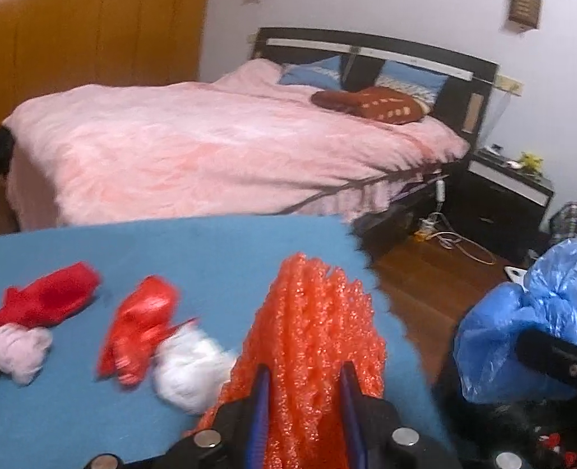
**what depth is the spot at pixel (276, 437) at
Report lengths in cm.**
Depth: 9.1cm.

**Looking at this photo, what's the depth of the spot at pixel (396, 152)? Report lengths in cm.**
It's about 114.1cm away.

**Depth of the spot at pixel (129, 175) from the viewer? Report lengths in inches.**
21.9in.

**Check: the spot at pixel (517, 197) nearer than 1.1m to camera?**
No.

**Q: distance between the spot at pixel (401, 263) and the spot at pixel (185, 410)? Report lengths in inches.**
Around 51.6in.

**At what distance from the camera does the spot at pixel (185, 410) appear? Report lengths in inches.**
The camera is 8.0in from the spot at pixel (185, 410).

